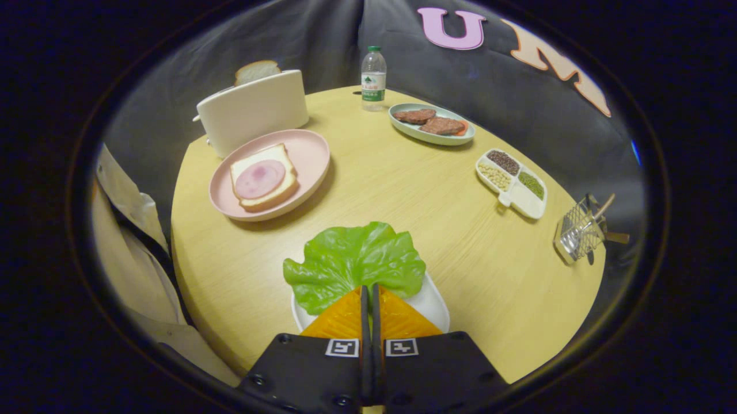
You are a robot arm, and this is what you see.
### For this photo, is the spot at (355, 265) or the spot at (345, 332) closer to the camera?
The spot at (345, 332)

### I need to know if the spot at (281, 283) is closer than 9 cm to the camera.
No

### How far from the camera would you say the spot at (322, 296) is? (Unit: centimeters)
Approx. 14.5 cm

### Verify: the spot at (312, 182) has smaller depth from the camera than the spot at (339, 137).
Yes

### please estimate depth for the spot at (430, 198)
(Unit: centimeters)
Approx. 27.3 cm

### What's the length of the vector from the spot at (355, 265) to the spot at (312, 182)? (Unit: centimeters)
Approx. 15.8 cm

